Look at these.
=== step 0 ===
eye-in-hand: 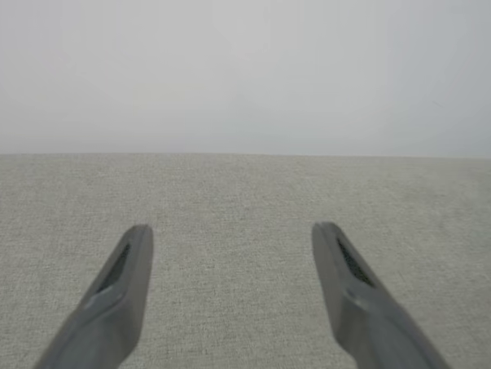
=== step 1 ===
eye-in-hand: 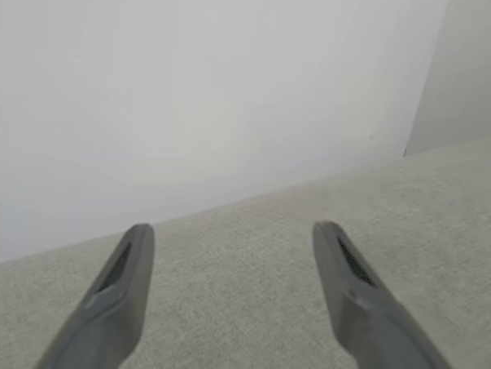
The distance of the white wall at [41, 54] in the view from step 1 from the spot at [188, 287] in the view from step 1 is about 22 centimetres.
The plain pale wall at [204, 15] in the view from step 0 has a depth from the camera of 49 centimetres.
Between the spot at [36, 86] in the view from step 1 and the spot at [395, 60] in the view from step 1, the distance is 48 centimetres.
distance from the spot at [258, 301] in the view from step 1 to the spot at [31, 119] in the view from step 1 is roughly 24 centimetres
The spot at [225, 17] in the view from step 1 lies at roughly 39 centimetres from the camera.
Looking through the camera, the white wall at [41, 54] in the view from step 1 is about 31 centimetres away.
